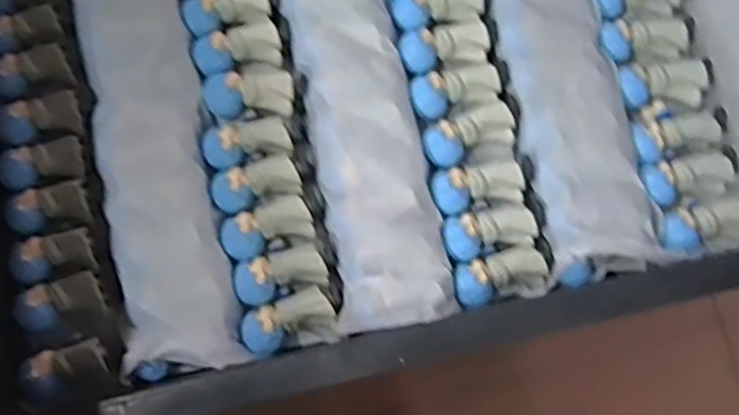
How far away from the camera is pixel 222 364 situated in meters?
0.399

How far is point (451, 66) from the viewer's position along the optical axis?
467mm

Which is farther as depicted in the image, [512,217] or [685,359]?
[685,359]

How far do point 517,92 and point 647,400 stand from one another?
2.398 feet

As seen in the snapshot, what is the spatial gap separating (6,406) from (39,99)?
7.22 inches

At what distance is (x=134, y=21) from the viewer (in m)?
0.445

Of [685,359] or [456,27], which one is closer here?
[456,27]

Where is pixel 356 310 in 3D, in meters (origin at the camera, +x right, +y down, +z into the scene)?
(-0.008, 0.060, 0.417)

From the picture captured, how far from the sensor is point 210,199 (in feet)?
1.425

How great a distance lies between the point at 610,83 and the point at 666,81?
0.129ft

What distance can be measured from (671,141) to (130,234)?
0.335 m

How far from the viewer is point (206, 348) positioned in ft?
1.307

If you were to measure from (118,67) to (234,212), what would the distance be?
4.55 inches

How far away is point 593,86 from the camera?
436 millimetres

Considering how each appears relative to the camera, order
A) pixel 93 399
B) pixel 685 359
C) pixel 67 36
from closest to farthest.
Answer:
pixel 93 399
pixel 67 36
pixel 685 359

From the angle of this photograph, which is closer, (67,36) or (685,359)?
(67,36)

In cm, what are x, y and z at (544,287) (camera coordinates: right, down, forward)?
(10.7, 4.9, 43.6)

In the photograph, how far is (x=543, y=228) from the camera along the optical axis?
1.425 feet

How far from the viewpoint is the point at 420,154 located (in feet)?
1.409

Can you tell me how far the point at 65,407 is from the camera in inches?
15.81

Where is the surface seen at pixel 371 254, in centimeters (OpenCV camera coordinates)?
(0.1, 2.8, 42.0)

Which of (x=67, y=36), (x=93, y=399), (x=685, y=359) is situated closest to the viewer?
(x=93, y=399)

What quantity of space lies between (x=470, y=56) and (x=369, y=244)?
138 millimetres
